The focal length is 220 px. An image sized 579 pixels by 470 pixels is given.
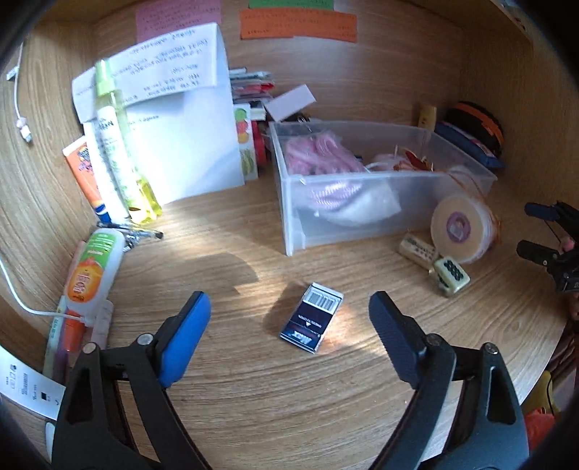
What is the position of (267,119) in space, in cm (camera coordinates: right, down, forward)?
(-3.3, -17.1, 30.2)

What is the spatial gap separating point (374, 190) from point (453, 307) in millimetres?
125

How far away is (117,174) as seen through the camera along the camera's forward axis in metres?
0.199

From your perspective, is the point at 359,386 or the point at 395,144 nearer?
the point at 359,386

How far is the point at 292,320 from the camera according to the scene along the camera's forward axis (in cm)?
14.7

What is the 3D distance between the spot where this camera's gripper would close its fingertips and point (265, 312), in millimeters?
43

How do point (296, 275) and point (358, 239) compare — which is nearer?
point (296, 275)

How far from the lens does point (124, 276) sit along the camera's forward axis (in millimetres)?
184

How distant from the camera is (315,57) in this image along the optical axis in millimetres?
298

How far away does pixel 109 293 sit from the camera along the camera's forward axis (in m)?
0.167

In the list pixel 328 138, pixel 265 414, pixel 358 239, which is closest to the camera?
pixel 265 414

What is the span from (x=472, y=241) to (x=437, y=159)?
0.614ft

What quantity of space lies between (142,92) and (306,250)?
0.243 meters

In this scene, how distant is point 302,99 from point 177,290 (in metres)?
0.298

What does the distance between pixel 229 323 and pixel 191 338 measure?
0.239 ft

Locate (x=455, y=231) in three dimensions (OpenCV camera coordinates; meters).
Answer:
(0.156, -0.002, 0.168)

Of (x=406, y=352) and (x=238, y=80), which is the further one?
(x=238, y=80)

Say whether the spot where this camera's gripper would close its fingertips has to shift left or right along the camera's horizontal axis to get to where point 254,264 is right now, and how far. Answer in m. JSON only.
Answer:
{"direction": "left", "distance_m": 0.031}

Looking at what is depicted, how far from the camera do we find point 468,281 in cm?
14.7

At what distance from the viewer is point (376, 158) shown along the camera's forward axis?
266 mm

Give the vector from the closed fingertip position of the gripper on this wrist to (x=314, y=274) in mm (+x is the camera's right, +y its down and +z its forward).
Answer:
(21, -1, 55)

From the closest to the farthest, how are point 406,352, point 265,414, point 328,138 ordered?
point 406,352, point 265,414, point 328,138

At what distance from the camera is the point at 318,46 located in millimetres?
285

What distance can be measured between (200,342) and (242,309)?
4.3cm

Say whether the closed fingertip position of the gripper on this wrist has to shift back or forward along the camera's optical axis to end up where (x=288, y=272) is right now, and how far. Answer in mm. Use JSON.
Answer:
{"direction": "forward", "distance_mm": 58}

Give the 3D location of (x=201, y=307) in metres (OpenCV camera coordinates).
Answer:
(-0.044, 0.036, 0.099)

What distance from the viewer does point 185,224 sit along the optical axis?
0.242 metres
